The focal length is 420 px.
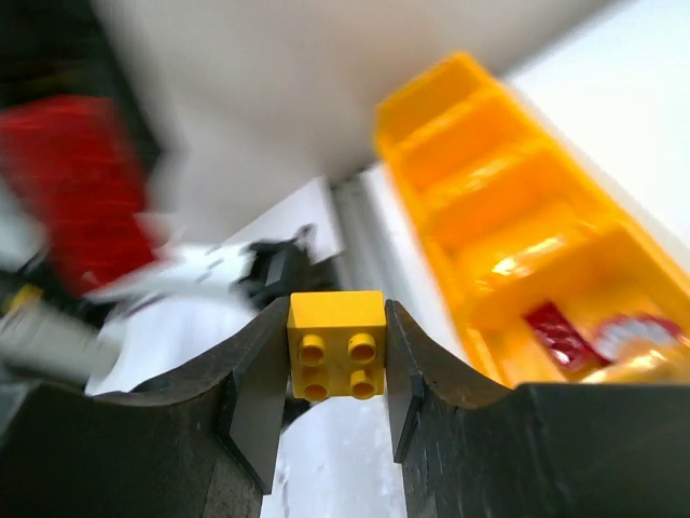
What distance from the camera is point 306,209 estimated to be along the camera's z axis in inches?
28.23

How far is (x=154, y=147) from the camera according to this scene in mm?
168

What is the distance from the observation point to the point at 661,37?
20.20 inches

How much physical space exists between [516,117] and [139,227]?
433 millimetres

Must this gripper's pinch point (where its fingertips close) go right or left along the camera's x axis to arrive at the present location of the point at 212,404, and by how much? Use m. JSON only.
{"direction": "left", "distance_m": 0.017}

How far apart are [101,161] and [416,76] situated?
0.60 metres

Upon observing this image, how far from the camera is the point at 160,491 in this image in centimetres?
5.6

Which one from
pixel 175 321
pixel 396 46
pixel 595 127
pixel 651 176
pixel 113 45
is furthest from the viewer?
pixel 175 321

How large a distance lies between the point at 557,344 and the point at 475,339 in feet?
0.23

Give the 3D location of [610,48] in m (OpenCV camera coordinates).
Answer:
(0.337, -0.273, 0.549)

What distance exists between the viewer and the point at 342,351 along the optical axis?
5.24 inches

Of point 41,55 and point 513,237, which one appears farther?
point 513,237

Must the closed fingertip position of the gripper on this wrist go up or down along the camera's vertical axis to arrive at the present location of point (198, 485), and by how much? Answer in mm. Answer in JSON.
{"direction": "down", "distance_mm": 17}

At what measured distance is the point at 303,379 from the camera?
0.456 ft

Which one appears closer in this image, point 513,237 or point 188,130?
point 513,237

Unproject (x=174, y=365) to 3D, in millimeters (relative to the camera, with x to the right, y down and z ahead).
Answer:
(-301, 182, 703)

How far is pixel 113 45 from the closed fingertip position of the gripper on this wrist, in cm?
14.3

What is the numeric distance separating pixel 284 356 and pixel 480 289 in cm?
28.4

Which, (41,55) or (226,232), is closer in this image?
(41,55)

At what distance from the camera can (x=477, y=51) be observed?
2.129ft

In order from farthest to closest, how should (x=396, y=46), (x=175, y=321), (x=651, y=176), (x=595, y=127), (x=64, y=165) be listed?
(x=175, y=321) → (x=396, y=46) → (x=595, y=127) → (x=651, y=176) → (x=64, y=165)

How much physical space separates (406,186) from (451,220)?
109 mm

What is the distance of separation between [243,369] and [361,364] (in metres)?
0.05

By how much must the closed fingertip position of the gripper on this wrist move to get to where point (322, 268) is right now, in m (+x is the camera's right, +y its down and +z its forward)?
(-0.040, -0.001, 0.469)

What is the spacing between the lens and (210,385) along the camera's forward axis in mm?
74

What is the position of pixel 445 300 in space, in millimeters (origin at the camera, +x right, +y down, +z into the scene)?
(95, 46, 440)

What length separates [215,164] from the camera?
699mm
